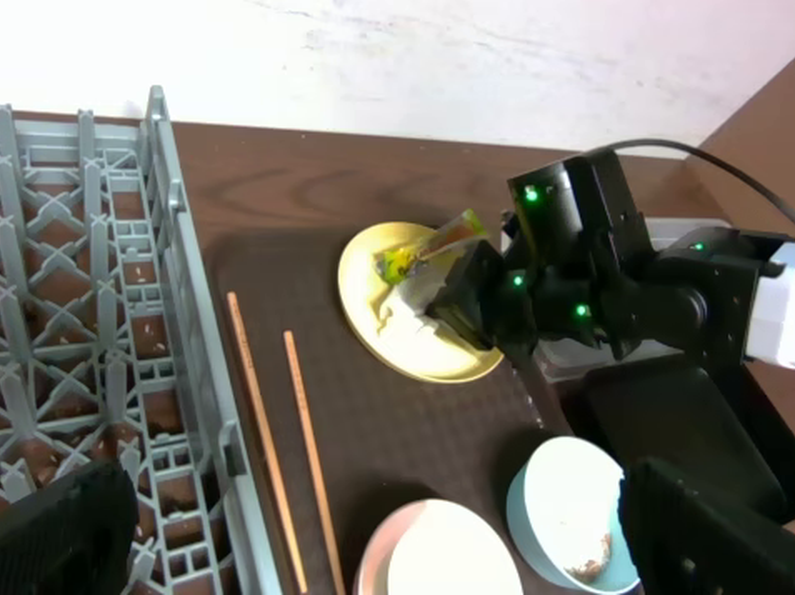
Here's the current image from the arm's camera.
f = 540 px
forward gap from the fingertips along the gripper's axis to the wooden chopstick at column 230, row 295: 0.345m
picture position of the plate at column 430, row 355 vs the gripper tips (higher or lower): Higher
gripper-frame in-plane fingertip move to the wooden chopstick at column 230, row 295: Left: 0.119m; down: 0.132m
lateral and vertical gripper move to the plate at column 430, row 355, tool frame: Right: 0.056m; down: 0.203m
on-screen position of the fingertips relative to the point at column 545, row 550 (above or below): Above
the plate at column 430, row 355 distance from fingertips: 0.420m
